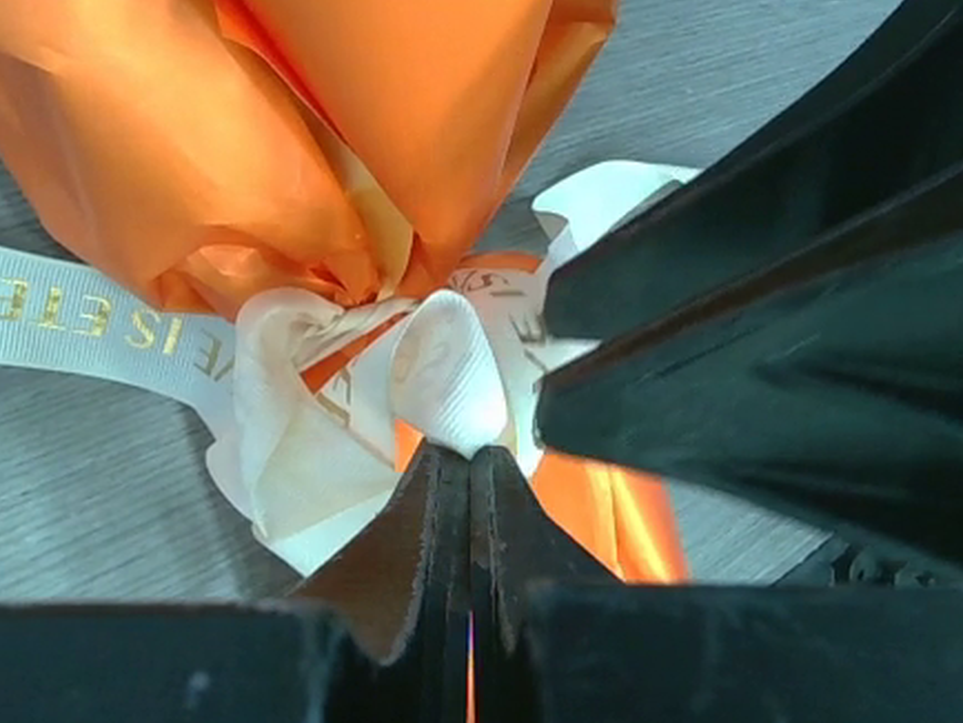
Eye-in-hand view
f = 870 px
Tell the distance of the fingers tips to the narrow cream-white printed ribbon at (298, 457). Use a full sentence.
Answer:
The distance separating the narrow cream-white printed ribbon at (298, 457) from the fingertips is 3 centimeters.
